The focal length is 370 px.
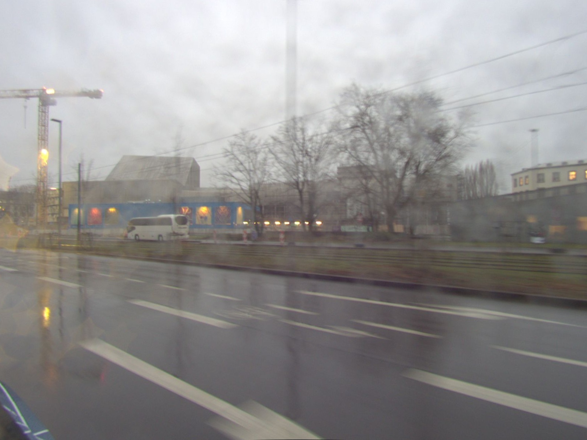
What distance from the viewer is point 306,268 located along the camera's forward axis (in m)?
11.6

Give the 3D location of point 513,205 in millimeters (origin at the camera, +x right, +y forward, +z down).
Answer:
(21864, 35969, -1410)

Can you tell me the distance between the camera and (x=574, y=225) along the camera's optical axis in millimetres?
32551

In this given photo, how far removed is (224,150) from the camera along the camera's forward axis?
48864 mm

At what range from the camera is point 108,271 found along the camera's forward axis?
12708 mm

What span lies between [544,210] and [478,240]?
21.5 ft

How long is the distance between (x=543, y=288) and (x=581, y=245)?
27.4m

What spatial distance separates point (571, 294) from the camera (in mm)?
6709

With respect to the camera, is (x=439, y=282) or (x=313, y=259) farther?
(x=313, y=259)

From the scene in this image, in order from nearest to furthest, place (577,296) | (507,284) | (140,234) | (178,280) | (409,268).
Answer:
(577,296) < (507,284) < (409,268) < (178,280) < (140,234)

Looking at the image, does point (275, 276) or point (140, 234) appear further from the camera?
point (140, 234)

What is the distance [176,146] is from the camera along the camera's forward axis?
16912mm

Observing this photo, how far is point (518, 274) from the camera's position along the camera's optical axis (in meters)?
9.86

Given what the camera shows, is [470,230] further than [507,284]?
Yes

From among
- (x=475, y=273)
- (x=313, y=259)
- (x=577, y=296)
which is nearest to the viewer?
(x=577, y=296)

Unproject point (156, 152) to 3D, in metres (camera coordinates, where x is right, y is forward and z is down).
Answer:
(-6.06, 16.33, -2.92)

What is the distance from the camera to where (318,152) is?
159 ft

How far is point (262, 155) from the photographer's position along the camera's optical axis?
4542cm

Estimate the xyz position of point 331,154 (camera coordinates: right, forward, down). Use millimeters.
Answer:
(4967, 48062, -8336)

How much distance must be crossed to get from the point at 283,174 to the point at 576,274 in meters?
41.1

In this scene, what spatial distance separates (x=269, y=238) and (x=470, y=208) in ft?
80.0

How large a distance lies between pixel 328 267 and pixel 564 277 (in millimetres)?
6518

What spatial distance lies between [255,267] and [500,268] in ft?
25.2
